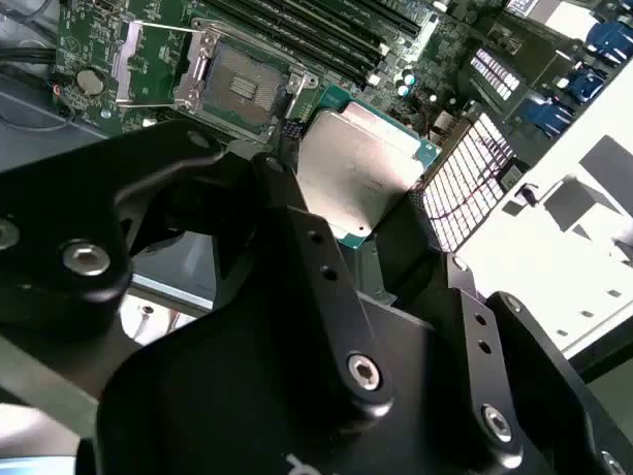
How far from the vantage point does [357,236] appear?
160 millimetres

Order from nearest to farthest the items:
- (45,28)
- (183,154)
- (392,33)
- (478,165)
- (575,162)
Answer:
(183,154), (575,162), (478,165), (392,33), (45,28)

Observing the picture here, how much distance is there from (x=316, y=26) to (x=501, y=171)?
171 mm

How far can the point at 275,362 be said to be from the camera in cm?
7.2

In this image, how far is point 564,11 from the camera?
0.940 feet

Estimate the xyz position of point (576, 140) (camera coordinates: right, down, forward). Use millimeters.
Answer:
(120, -44, 186)

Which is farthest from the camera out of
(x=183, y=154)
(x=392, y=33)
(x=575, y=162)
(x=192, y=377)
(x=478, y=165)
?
(x=392, y=33)

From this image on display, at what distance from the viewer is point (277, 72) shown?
316 mm

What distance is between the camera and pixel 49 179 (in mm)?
75

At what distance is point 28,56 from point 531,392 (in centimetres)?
41.2

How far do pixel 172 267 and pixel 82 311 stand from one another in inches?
8.88

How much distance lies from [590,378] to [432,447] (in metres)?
2.432

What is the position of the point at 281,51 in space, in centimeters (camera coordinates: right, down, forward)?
(-2.7, -14.1, 30.8)

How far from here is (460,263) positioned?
0.125 m

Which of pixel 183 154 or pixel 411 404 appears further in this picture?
pixel 183 154

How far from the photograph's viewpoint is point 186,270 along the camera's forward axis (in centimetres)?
28.3

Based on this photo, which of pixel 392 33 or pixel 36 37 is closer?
pixel 392 33

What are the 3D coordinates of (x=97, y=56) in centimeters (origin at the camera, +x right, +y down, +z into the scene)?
(-17.2, -14.2, 31.8)

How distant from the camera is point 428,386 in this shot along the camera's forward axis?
0.272ft

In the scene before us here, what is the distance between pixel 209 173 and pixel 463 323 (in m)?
0.072

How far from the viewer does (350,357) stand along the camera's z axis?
0.225 feet

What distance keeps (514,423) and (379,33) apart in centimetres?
28.9

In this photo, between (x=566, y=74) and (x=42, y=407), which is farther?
(x=566, y=74)
